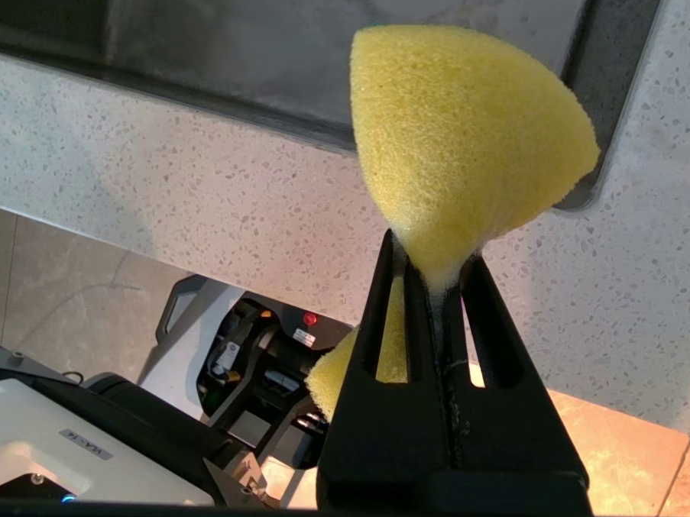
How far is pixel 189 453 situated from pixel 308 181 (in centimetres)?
27.3

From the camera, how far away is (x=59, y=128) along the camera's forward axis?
0.340 m

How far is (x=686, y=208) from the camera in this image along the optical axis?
25.2cm

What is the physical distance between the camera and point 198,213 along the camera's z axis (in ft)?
1.064

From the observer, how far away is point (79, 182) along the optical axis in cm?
34.2

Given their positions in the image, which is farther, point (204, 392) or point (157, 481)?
point (204, 392)

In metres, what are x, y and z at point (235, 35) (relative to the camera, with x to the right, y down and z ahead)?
(-0.118, -0.242, 0.541)

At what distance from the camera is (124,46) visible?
21.50 inches

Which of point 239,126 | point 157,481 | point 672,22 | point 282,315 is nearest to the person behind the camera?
point 672,22

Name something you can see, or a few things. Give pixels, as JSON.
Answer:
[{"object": "sponge", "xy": [461, 134]}]

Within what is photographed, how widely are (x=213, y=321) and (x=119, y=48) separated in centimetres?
65.2

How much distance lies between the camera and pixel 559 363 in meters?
0.282

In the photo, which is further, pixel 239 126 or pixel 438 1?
pixel 438 1

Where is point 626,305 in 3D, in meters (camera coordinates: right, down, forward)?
(0.160, 0.026, 0.267)

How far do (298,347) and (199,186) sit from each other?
783 mm

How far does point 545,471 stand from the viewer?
0.071m

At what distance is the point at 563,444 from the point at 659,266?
0.762ft

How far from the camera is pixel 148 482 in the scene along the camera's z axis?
14.60 inches
